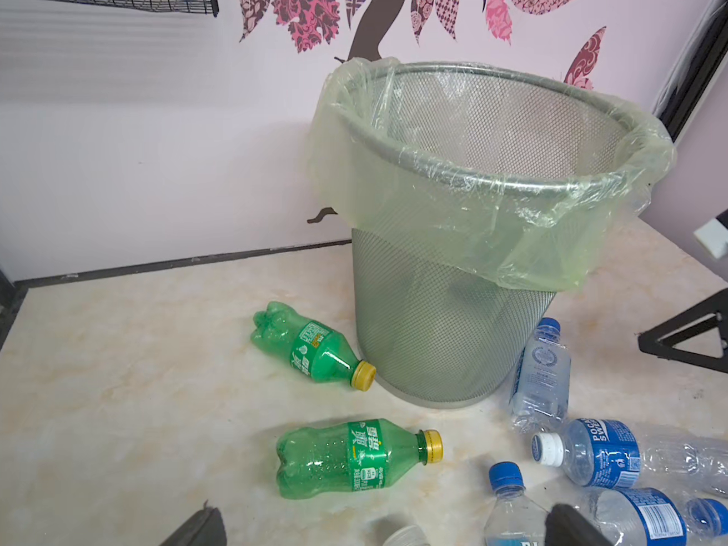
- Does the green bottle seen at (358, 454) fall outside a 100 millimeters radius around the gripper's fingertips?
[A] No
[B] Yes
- [B] Yes
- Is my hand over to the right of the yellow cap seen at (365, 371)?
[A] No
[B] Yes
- [B] Yes
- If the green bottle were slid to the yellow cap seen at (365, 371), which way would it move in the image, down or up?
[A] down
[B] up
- [B] up
